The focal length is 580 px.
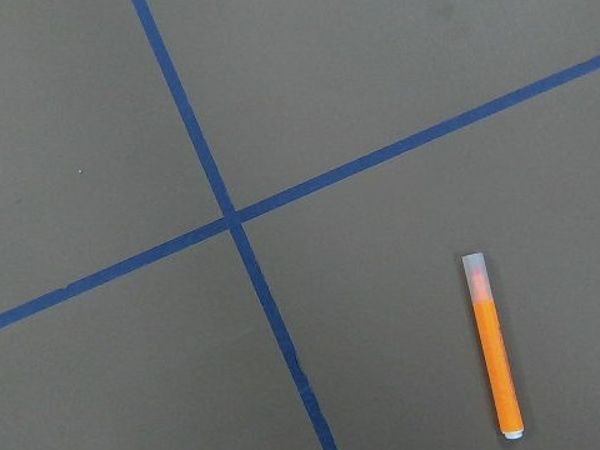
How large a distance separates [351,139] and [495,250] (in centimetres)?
13.9

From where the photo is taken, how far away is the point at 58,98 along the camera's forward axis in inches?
18.27

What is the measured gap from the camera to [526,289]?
427 mm

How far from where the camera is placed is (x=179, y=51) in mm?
467

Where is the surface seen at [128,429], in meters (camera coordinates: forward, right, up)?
(0.422, -0.124, -0.148)

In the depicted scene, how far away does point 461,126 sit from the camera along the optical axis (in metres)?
0.449

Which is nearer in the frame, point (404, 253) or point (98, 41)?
point (404, 253)

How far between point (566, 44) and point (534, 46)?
0.026 m

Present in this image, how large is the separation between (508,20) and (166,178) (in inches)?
11.74

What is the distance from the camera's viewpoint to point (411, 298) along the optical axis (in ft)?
1.409

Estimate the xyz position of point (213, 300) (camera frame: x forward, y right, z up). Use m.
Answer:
(0.435, -0.065, -0.056)

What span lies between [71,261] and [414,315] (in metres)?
0.260

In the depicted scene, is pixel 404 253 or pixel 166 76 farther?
pixel 166 76

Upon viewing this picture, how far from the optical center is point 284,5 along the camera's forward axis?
47.1cm

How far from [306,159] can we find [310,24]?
111 millimetres

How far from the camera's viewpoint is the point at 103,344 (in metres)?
0.432

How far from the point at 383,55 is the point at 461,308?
0.207m

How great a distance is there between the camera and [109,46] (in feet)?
1.541

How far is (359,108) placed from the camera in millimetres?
455

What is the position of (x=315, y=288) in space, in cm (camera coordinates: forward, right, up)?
(43.3, 1.2, -4.7)
